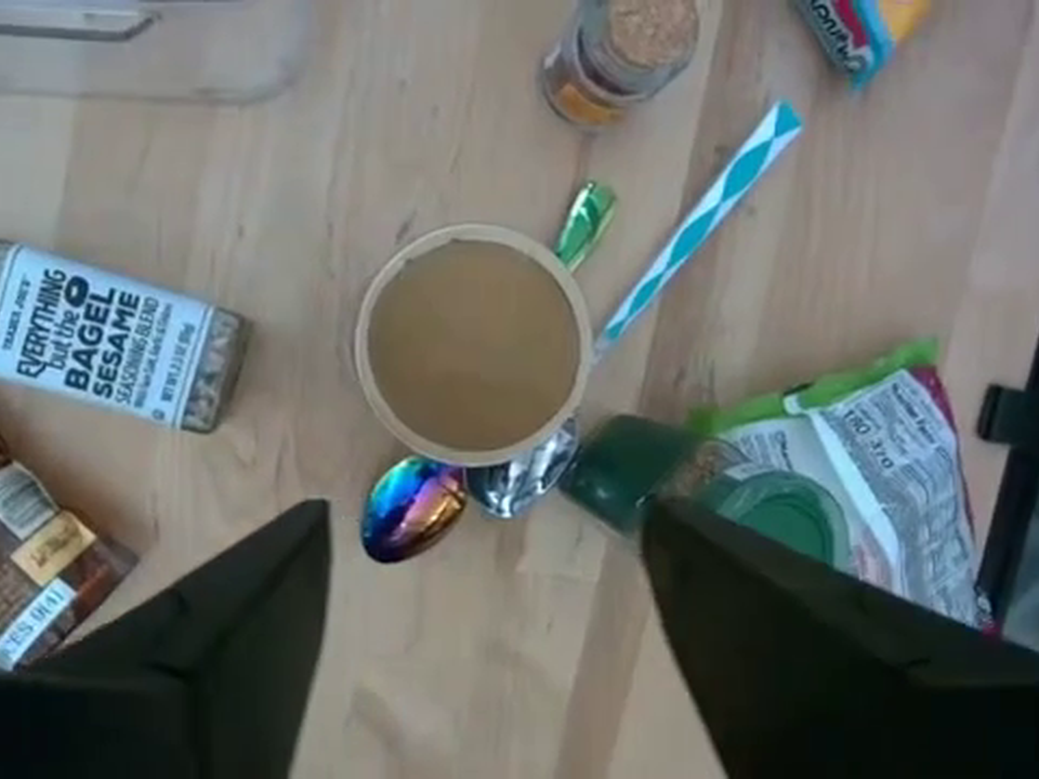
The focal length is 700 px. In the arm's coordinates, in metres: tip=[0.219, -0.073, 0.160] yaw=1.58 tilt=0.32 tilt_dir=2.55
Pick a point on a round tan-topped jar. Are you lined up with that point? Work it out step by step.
Round tan-topped jar: pixel (470, 340)
Where the gripper would land: (419, 460)
Gap right in the image ≈ 0.012 m
Gap up in the image ≈ 0.028 m
Image right, in the arm's axes = (cos(yaw), sin(yaw)) = (cos(1.58), sin(1.58)) = (-0.009, 1.000)
Image up, in the arm's axes = (-sin(yaw), cos(yaw)) = (-1.000, -0.009)
Move = gap right * image right + gap up * image up = 0.012 * (-0.009, 1.000) + 0.028 * (-1.000, -0.009) = (-0.028, 0.012) m
New position = tip + move = (0.219, -0.073) + (-0.028, 0.012) = (0.191, -0.061) m
Length of the move = sqrt((-0.028)^2 + 0.012^2) = 0.030 m
Lined up (within 0.02 m)? 0.030 >= 0.02, so no
